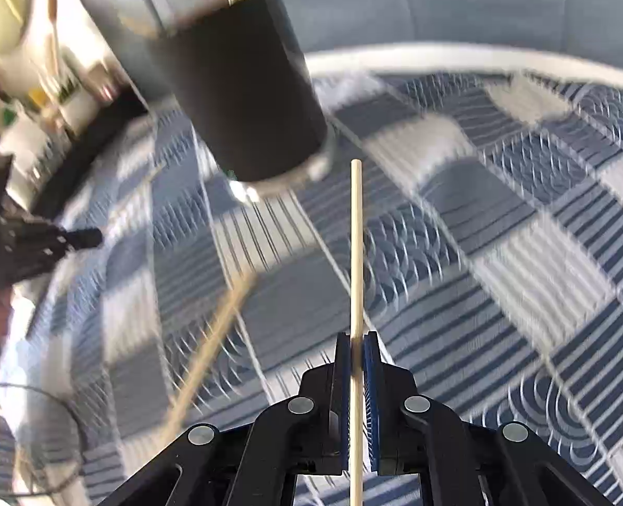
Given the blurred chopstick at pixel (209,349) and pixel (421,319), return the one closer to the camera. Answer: Pixel (421,319)
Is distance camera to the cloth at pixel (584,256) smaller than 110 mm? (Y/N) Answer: N
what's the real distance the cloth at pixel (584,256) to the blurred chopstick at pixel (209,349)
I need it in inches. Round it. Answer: 10 in
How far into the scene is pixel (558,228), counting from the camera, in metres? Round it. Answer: 0.17 m
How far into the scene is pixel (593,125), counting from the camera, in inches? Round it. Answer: 8 in
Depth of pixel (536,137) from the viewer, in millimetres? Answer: 215 mm
